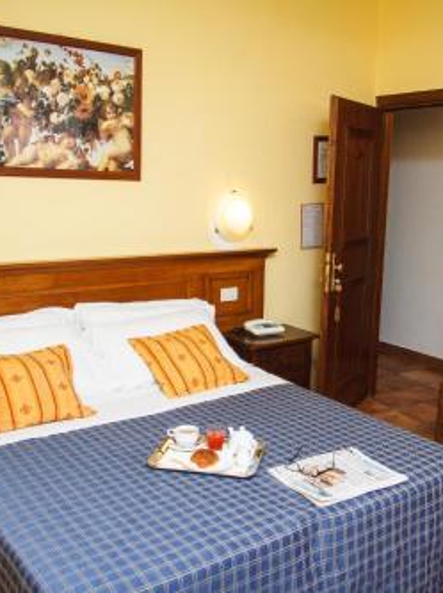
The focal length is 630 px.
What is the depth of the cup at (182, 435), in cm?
223.0
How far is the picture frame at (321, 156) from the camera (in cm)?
409.8
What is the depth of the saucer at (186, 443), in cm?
221.1
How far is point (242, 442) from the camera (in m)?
2.201
